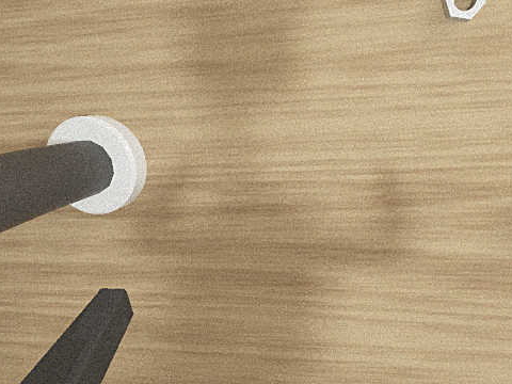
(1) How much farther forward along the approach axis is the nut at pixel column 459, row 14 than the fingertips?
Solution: 25.1 cm
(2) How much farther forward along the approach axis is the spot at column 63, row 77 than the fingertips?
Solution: 29.6 cm
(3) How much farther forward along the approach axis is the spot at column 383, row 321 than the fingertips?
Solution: 18.2 cm
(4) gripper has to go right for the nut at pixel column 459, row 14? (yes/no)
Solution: Yes
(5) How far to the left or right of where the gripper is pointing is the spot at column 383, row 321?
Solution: Right 5.8 cm
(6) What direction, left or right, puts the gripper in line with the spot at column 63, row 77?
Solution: Left
